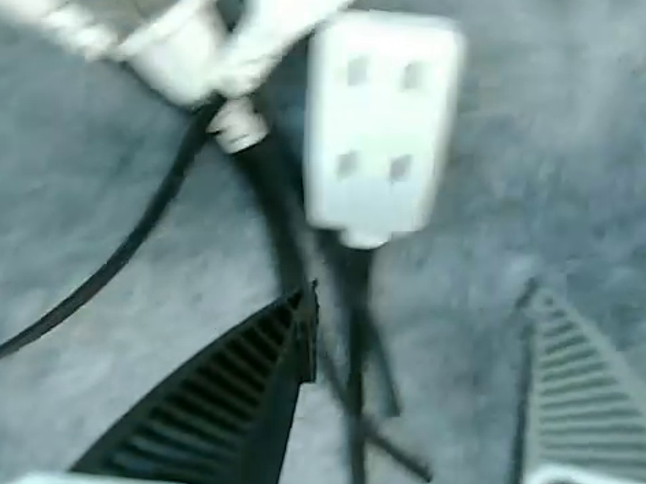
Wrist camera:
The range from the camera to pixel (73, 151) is 188mm.
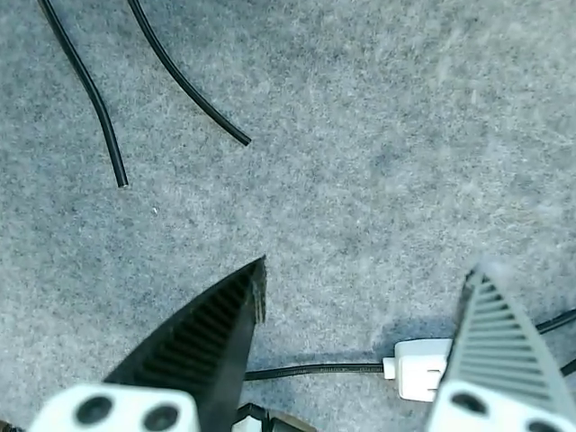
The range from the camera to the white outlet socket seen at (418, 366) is 232mm.
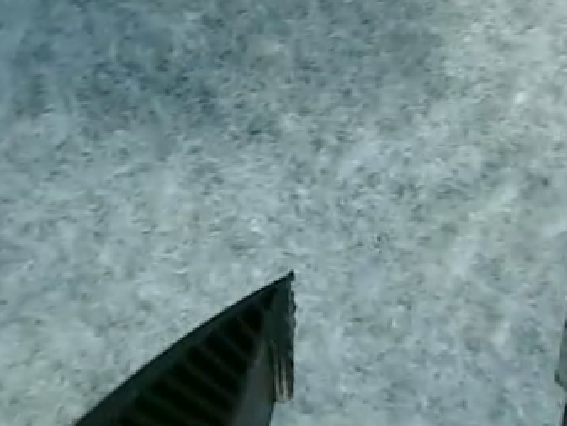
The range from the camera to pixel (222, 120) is 219mm.
